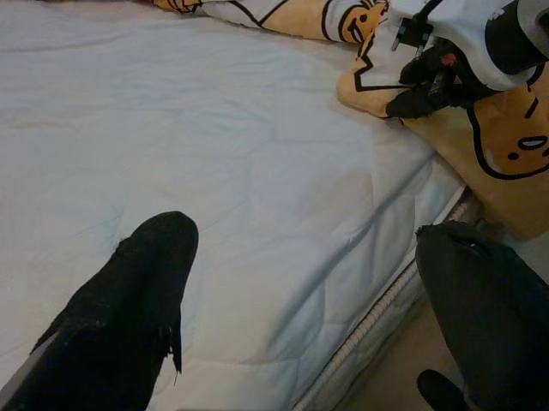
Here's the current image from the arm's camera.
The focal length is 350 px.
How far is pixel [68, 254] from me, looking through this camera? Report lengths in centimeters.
Depth: 32.4 centimeters.

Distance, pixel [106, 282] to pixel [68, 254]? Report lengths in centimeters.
They're about 30.6 centimeters apart.

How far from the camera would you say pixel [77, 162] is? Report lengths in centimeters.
39.2 centimeters, roughly.

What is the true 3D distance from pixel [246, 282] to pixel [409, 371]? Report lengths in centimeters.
roughly 69.6 centimeters

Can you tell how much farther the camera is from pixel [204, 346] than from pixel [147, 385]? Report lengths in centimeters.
Around 19.7 centimeters deeper.

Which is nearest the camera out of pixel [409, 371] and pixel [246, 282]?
Going with pixel [246, 282].

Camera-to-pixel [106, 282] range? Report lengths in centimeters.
6.6 centimeters.

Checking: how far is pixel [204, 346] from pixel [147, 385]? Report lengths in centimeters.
roughly 21.1 centimeters

